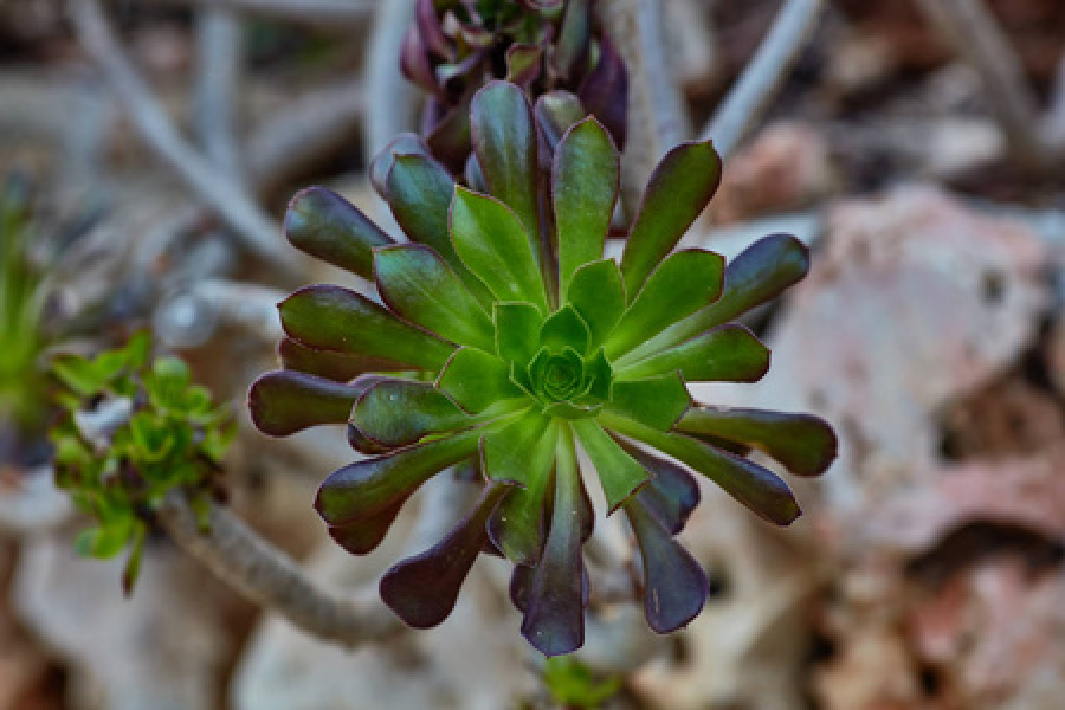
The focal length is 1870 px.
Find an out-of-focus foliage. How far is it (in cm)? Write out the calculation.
Position in the image: (133, 443)
Edge pixels: (126, 590), (140, 334)
Size in the image = sqrt((140 - 126)^2 + (590 - 334)^2) = 256 px
True size: about 9.5 cm
Depth = focal length * true size / size in the image = 1870 * 9.5 / 256 = 69.4 cm
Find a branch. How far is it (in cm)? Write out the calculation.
Position in the image: (273, 576)
Edge pixels: (162, 510), (384, 637)
Size in the image = sqrt((384 - 162)^2 + (637 - 510)^2) = 256 px
True size: about 10.0 cm
Depth = focal length * true size / size in the image = 1870 * 10.0 / 256 = 73.0 cm
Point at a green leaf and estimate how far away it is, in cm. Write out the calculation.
Position in the image: (718, 469)
Edge pixels: (604, 412), (801, 512)
Size in the image = sqrt((801 - 604)^2 + (512 - 412)^2) = 221 px
True size: about 6.9 cm
Depth = focal length * true size / size in the image = 1870 * 6.9 / 221 = 58.4 cm
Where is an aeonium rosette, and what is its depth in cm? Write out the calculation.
Position in the image: (536, 363)
Edge pixels: (289, 216), (791, 519)
Size in the image = sqrt((791 - 289)^2 + (519 - 216)^2) = 586 px
True size: about 18.5 cm
Depth = focal length * true size / size in the image = 1870 * 18.5 / 586 = 59.0 cm
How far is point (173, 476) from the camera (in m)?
0.691
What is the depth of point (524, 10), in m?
0.645
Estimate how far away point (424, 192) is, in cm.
59.3
